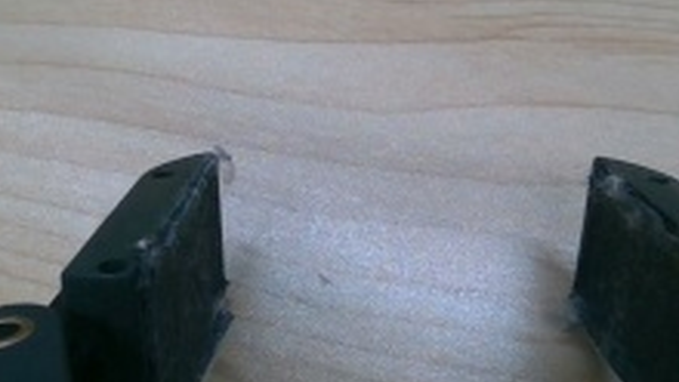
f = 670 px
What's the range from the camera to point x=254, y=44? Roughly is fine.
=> 13 cm
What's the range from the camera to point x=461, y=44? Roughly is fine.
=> 13 cm
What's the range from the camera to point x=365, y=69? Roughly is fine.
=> 13 cm
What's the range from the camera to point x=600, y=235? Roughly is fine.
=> 9 cm
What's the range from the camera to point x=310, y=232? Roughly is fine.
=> 11 cm
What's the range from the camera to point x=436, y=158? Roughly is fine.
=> 12 cm
